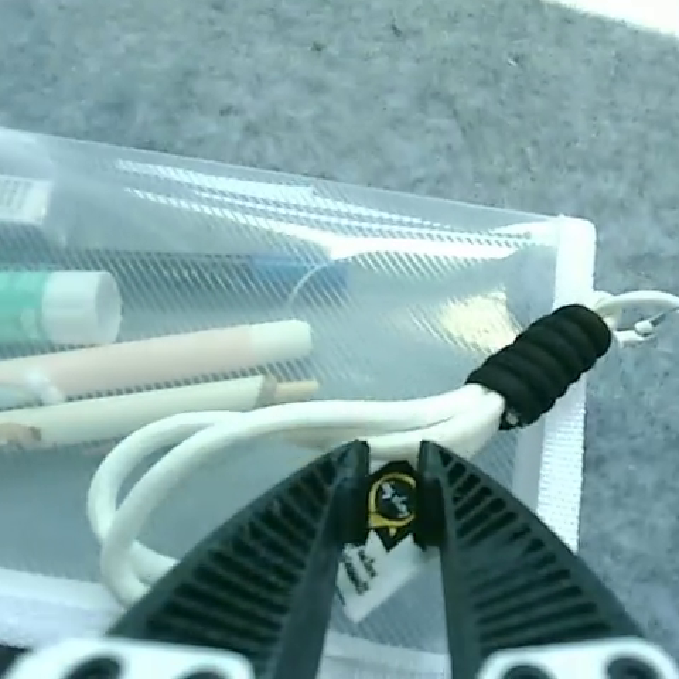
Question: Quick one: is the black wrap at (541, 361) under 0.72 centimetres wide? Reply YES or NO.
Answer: NO

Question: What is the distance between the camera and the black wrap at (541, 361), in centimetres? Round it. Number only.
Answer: 15

